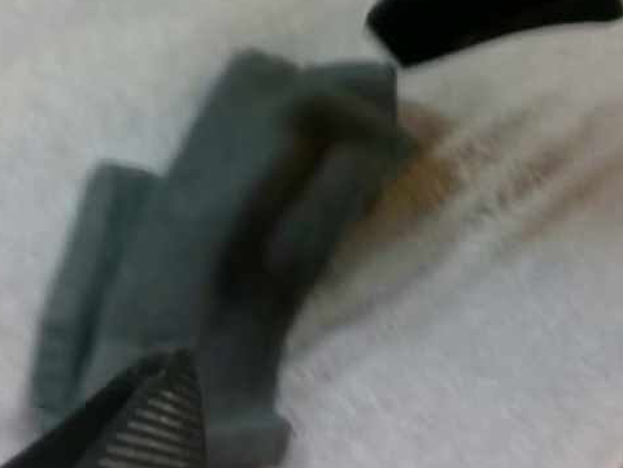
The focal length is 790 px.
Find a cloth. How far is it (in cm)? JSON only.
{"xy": [199, 260], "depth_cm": 39.7}
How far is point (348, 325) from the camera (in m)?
0.424
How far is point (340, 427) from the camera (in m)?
0.391
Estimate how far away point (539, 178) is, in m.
0.527
